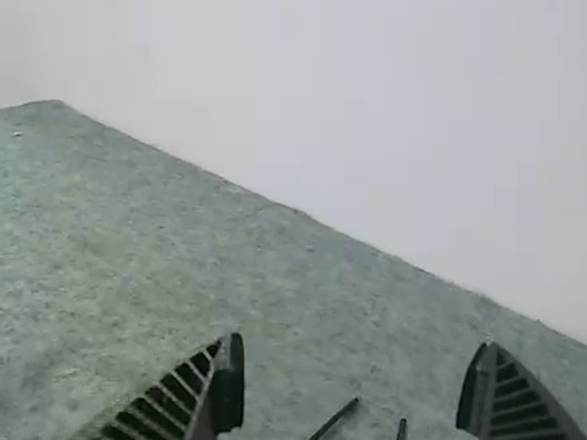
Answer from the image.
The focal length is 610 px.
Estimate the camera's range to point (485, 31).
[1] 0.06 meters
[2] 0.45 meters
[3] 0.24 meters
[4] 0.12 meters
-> 2
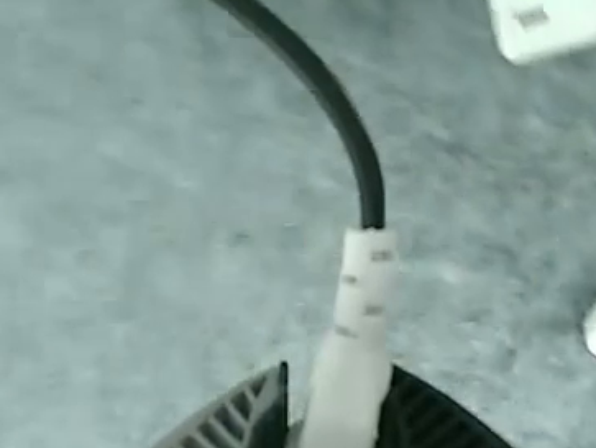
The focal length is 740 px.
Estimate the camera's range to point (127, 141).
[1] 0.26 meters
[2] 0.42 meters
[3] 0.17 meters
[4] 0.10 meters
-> 1
